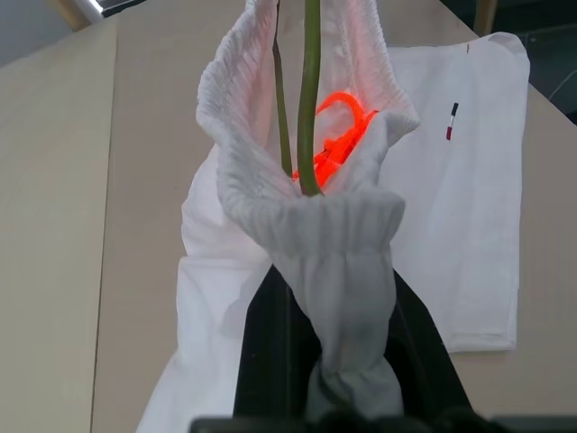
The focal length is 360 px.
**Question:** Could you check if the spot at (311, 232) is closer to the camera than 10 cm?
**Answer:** yep

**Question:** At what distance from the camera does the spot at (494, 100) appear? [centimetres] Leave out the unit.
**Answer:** 25.8

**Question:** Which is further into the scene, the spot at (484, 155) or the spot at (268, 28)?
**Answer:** spot at (484, 155)

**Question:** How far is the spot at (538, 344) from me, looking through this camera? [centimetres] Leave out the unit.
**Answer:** 17.5

